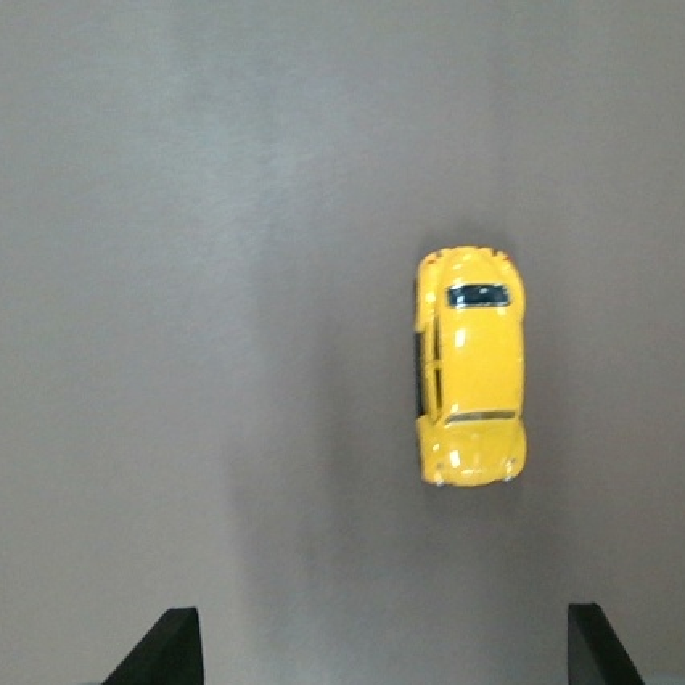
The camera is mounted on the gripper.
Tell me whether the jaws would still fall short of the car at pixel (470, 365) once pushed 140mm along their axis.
no

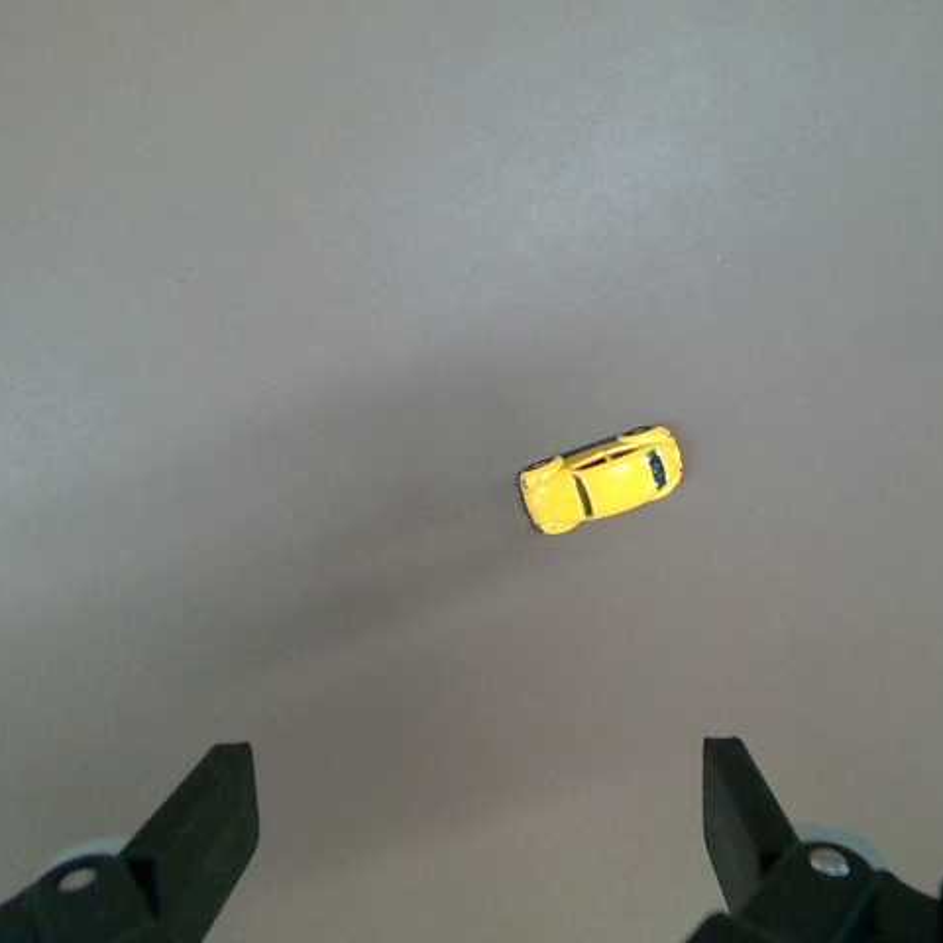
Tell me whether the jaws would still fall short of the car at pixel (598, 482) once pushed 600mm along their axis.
no

